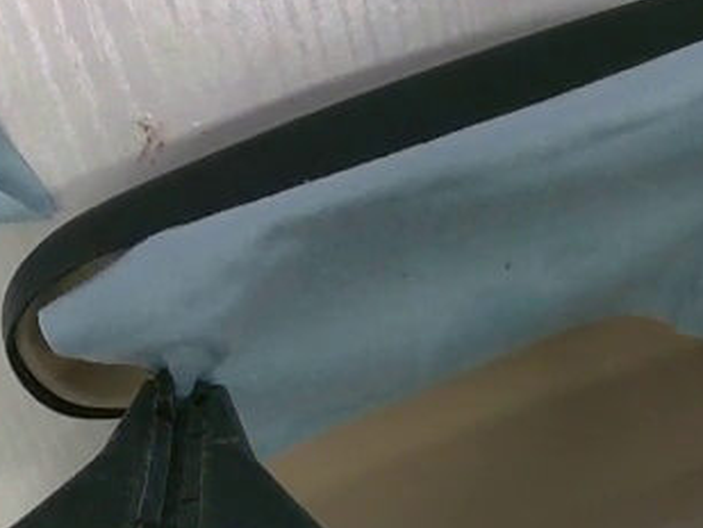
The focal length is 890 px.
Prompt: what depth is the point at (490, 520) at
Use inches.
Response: About 6.8in.

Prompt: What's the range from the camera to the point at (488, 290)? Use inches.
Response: Maybe 6.1in.

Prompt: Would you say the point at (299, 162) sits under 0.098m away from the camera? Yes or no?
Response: No

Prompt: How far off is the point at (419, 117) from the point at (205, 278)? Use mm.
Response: ~39mm

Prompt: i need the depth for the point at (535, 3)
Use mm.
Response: I'd say 183mm.

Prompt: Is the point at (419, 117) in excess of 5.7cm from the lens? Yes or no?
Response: Yes

